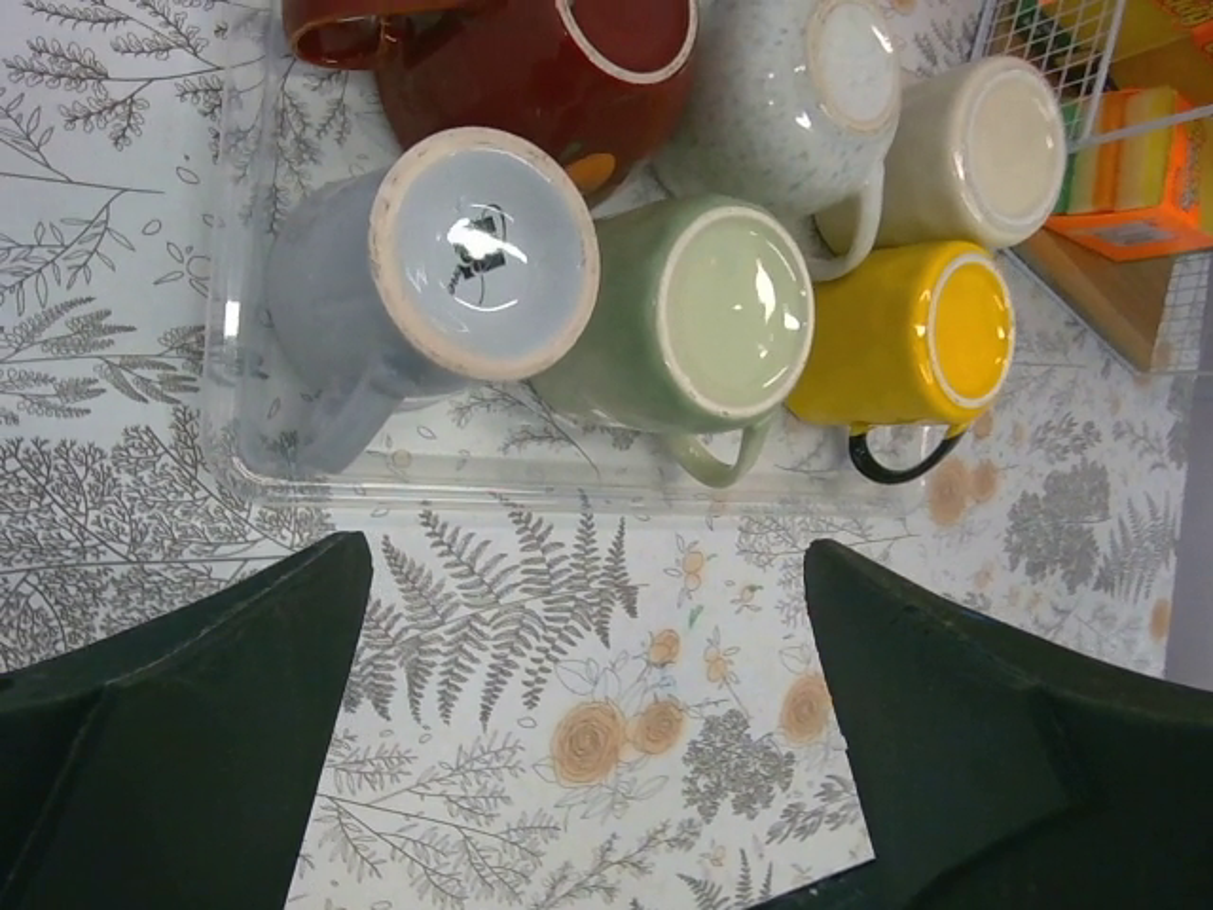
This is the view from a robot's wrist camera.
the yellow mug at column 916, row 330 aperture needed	10 cm
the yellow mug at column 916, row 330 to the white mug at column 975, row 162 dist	8 cm
